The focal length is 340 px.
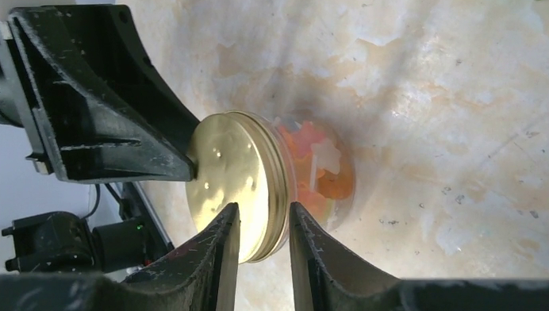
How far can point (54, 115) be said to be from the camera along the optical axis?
193 millimetres

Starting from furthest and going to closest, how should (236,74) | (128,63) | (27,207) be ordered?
(27,207), (236,74), (128,63)

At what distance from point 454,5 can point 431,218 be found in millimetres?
99

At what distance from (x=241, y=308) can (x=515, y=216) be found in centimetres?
24.3

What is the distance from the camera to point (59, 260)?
367mm

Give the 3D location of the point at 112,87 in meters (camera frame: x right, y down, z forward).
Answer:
(-0.113, -0.047, 0.238)

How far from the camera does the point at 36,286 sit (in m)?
0.03

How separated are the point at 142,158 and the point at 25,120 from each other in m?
0.07

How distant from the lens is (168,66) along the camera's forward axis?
385 millimetres

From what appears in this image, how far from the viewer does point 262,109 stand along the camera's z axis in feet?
0.86

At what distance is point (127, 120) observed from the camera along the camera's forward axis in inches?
7.48

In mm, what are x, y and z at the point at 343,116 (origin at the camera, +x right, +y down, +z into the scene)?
(41, -23, 205)

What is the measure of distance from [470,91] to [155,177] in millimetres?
170

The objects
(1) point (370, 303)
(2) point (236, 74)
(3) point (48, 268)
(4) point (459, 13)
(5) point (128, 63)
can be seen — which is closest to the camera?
(1) point (370, 303)

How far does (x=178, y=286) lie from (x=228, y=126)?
4.93 inches

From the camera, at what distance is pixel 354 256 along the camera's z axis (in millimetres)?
89

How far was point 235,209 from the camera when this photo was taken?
13.0 centimetres

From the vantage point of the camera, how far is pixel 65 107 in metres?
0.20

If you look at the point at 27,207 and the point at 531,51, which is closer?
the point at 531,51

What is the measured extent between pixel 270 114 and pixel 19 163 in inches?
23.43

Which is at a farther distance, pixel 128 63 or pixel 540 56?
pixel 128 63

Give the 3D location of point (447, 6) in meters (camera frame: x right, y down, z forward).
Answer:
(0.078, -0.067, 0.155)

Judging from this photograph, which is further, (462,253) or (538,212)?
(462,253)
